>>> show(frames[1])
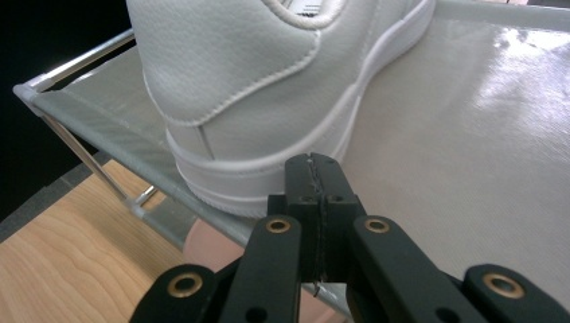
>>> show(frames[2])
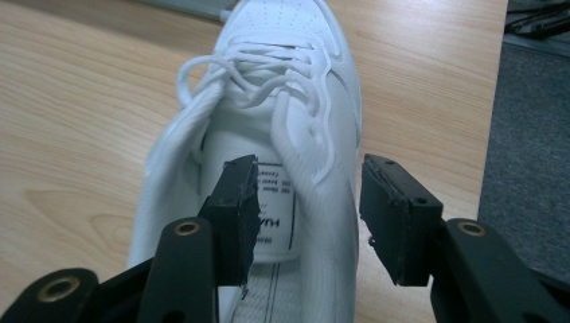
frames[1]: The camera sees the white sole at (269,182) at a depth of ten centimetres.
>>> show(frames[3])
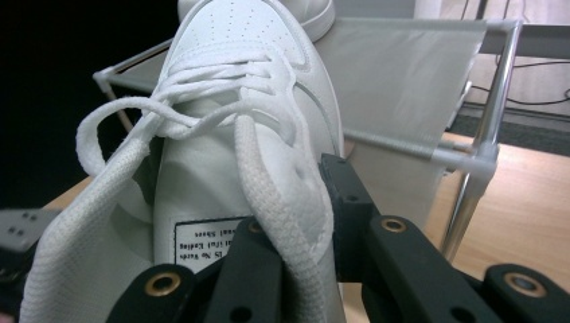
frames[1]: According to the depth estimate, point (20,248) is thirty-seven centimetres from the camera.
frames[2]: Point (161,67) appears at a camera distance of twenty-five centimetres.
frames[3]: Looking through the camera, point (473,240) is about thirty-four centimetres away.
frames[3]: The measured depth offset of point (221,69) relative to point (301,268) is four centimetres.
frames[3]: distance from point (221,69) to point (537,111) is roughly one hundred ninety-two centimetres
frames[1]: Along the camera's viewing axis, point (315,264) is eight centimetres out.
